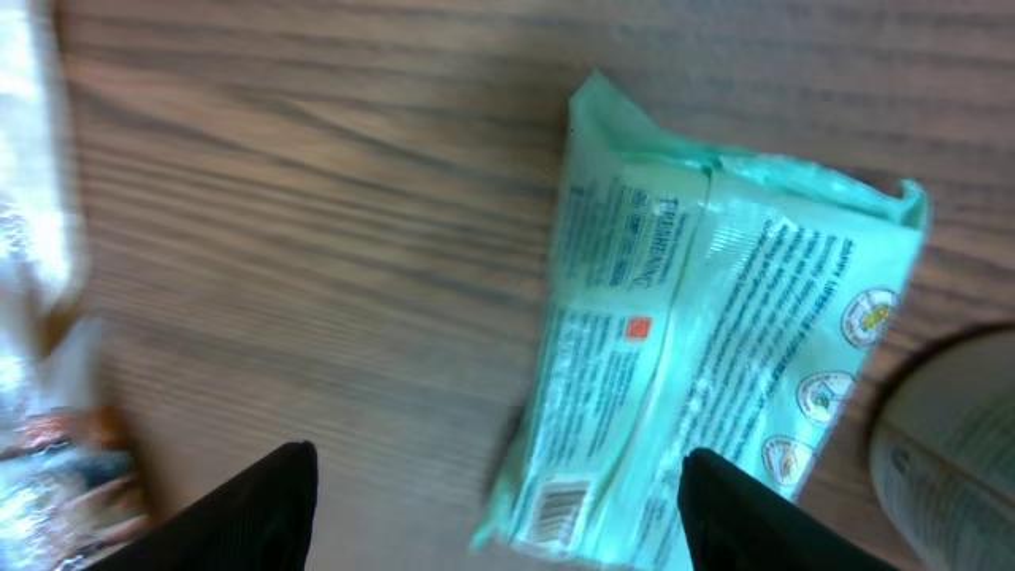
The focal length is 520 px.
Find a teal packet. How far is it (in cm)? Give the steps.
Pixel: (735, 254)
Edge pixels: (545, 312), (855, 380)
Size in the image = √((855 − 545)² + (380 − 312)²) = 317 px
Real size ≈ 6.6 cm
Depth = focal length × real size / size in the image = 520 × 6.6 / 317 = 10.8 cm
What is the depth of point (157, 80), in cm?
13.6
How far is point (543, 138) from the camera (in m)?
0.127
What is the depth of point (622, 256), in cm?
10.7
